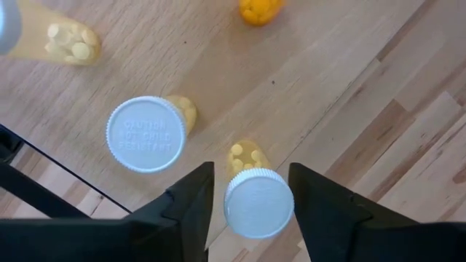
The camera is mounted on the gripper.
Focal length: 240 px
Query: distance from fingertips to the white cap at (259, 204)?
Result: 2.7 centimetres away.
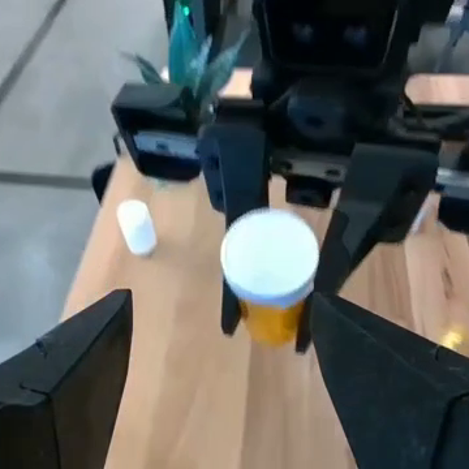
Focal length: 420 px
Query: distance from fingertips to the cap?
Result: 1.9 centimetres away.
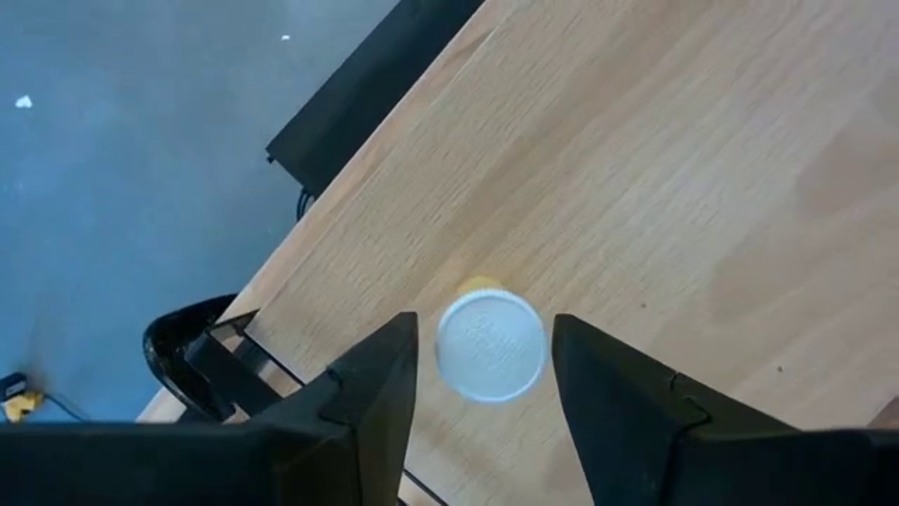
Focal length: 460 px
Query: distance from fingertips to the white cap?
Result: 0.5 centimetres away.
